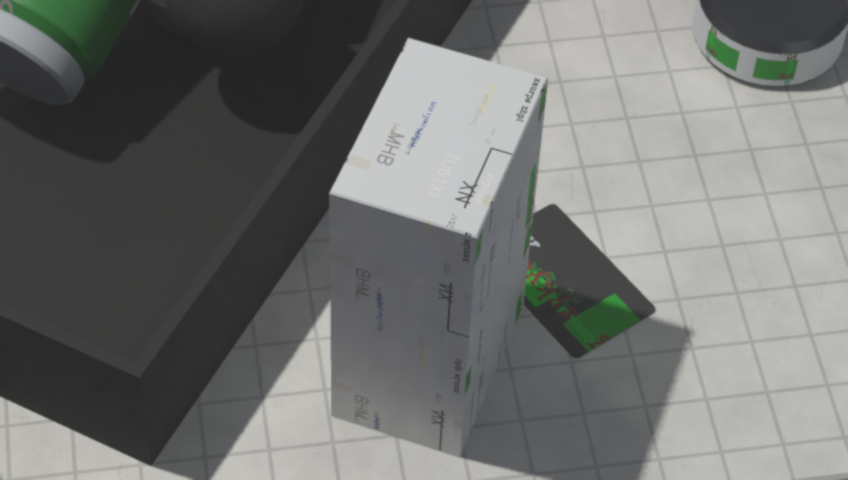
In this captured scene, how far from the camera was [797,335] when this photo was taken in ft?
3.595

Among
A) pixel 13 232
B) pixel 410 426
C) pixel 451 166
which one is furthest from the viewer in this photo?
pixel 13 232

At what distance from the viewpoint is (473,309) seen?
95.5cm

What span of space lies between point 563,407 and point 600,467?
0.125ft

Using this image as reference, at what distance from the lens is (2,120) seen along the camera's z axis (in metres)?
1.164

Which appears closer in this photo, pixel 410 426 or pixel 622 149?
pixel 410 426

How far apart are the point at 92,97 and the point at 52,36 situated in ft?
0.287

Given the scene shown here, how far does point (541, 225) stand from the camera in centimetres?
113.4

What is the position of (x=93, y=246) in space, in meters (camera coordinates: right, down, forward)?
(-0.170, 0.003, 1.114)

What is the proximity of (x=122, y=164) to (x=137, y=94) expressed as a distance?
0.050 m

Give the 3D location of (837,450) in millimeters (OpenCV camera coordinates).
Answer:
(201, 102, 1054)

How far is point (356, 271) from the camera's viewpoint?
3.145ft

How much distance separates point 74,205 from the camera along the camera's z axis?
1130 mm

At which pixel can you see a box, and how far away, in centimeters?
(432, 243), 92.3 centimeters

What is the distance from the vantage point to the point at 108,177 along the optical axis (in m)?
1.142

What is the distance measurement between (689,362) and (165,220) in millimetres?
280

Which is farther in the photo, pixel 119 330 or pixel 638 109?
pixel 638 109

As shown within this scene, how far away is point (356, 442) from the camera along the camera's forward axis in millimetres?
1049
